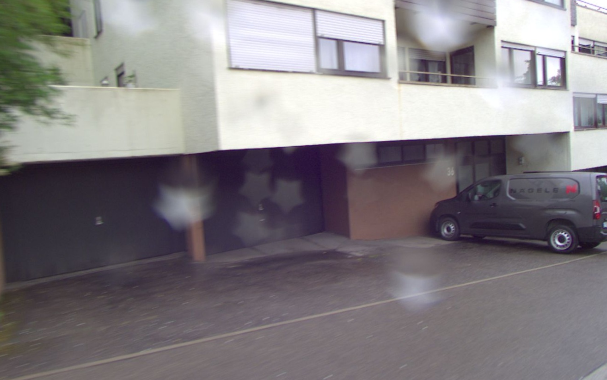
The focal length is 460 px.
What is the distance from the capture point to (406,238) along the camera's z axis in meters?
13.1

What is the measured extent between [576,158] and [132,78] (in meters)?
14.5

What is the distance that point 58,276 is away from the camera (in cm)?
916

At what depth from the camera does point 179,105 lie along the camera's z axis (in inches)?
374

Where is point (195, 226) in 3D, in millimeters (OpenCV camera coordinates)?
(-2274, 733, 9691)

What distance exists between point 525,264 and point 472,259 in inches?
43.1

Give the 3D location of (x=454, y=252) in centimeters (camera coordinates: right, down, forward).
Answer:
(352, 139, 1066)

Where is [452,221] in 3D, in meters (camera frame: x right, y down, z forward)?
(4.12, 0.83, 12.64)

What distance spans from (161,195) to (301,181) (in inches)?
150

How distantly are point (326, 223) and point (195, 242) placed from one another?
440 centimetres

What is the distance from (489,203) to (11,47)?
10.7 m

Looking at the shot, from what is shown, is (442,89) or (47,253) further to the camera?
(442,89)

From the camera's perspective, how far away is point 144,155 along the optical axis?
9.09 metres

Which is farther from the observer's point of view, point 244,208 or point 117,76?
point 117,76

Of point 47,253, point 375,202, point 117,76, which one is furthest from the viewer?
point 117,76

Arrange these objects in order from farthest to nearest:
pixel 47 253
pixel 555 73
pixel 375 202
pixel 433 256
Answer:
1. pixel 555 73
2. pixel 375 202
3. pixel 433 256
4. pixel 47 253

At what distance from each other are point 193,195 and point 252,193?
2284 millimetres

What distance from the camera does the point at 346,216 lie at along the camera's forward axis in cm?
1227

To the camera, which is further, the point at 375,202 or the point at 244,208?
the point at 375,202

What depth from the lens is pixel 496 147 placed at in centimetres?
1731

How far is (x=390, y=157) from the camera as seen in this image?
13.1 m

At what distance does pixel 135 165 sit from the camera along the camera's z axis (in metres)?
10.0

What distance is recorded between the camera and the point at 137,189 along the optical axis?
33.1ft
